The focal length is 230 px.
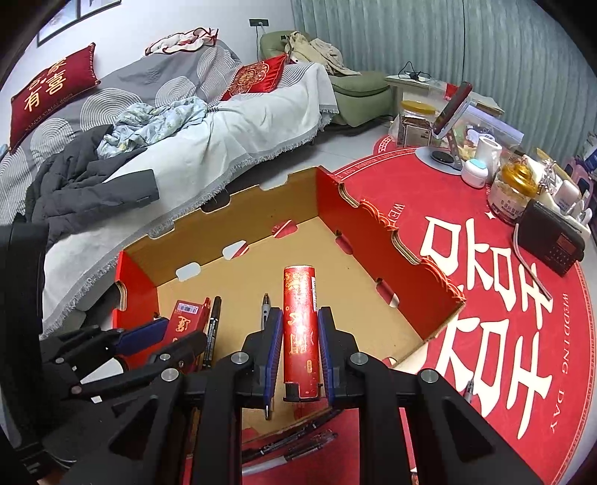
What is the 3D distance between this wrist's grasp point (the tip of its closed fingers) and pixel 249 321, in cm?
14.1

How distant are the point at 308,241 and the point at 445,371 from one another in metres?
0.24

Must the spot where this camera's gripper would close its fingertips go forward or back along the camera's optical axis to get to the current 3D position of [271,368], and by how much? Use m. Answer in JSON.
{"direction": "back", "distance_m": 0.052}

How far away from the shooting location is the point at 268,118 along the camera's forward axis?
3.156 ft

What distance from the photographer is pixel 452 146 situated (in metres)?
0.41

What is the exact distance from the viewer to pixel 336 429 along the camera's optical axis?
0.551ft

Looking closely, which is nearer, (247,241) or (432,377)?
(432,377)

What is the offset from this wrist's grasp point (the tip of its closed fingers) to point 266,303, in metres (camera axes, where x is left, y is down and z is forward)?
(0.040, 0.019, 0.125)

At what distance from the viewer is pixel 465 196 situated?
369mm

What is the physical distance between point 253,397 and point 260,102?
1200mm

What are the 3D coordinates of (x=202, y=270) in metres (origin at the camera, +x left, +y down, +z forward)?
(0.141, 0.022, 0.307)

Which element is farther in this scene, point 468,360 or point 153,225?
point 153,225

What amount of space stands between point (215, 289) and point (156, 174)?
633 millimetres

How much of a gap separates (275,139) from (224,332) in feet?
3.42

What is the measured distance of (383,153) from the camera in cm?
49.4

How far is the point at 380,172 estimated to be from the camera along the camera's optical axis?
0.43 meters

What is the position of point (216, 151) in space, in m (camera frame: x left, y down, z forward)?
(0.340, -0.421, 0.821)

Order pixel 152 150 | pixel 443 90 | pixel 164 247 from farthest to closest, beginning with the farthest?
1. pixel 152 150
2. pixel 443 90
3. pixel 164 247

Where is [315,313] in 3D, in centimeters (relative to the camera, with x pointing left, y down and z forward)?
(-0.8, 3.1, 12.0)

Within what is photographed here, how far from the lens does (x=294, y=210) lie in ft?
1.07

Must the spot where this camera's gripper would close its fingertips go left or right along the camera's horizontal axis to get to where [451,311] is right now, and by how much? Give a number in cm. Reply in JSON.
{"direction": "right", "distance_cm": 12.5}

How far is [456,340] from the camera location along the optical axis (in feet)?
0.68

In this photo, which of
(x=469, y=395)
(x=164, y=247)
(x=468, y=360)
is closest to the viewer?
(x=469, y=395)

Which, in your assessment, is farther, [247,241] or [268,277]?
[247,241]

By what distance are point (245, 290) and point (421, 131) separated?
625mm

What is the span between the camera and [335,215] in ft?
0.99

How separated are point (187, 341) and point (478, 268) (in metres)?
0.36
